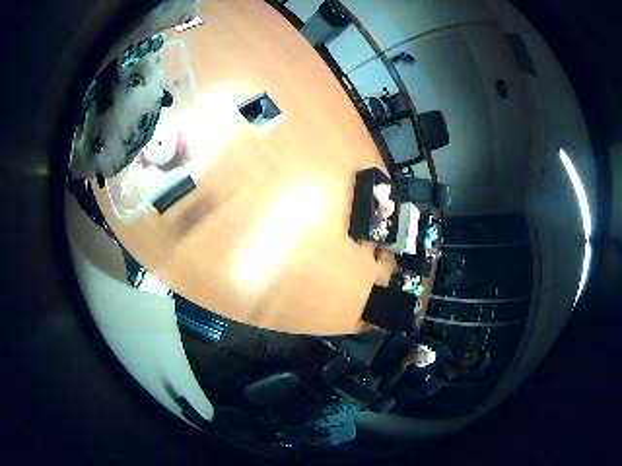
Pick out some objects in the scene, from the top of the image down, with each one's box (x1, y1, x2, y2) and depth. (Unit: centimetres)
black office chair: [367, 87, 412, 128]; 224.7 cm
black office chair: [418, 111, 449, 151]; 81.4 cm
black office chair: [393, 177, 451, 210]; 188.8 cm

